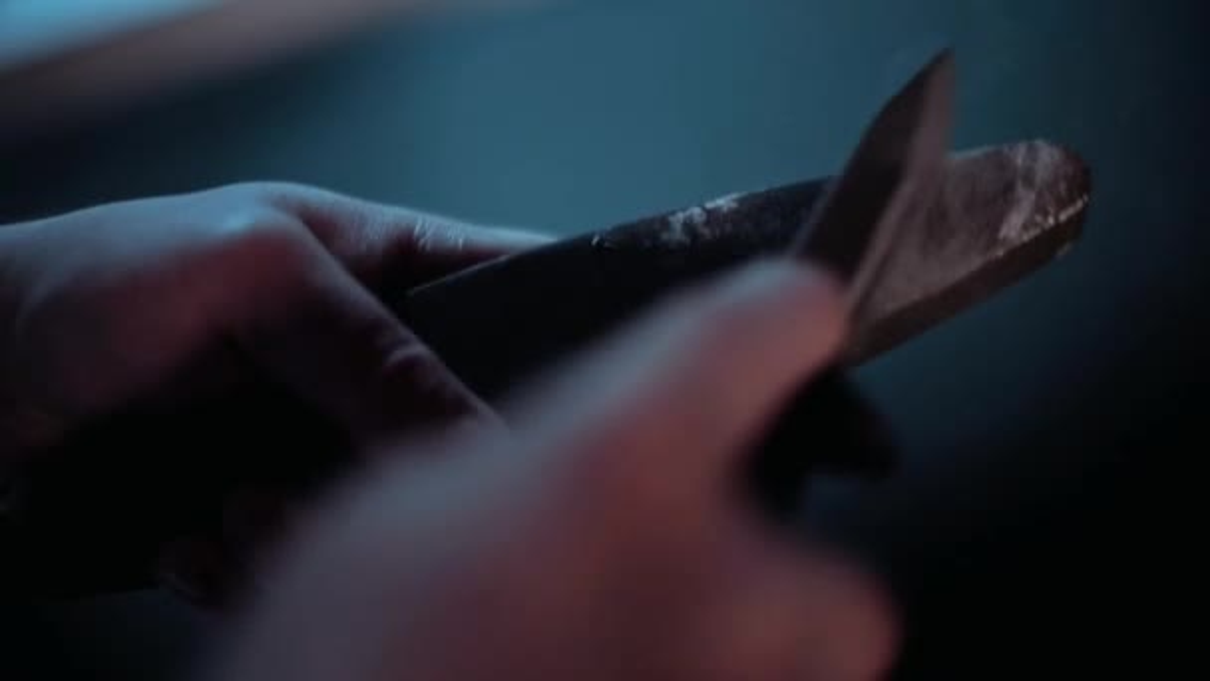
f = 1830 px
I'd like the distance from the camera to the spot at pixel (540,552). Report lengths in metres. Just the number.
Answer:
0.397
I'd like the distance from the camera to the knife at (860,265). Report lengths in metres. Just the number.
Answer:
0.442
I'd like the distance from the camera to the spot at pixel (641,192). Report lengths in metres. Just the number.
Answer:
0.632
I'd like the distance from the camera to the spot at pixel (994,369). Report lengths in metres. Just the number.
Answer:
0.561
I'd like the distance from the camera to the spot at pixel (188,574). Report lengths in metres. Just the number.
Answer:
0.527
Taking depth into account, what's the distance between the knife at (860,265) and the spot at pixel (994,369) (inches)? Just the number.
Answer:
5.3
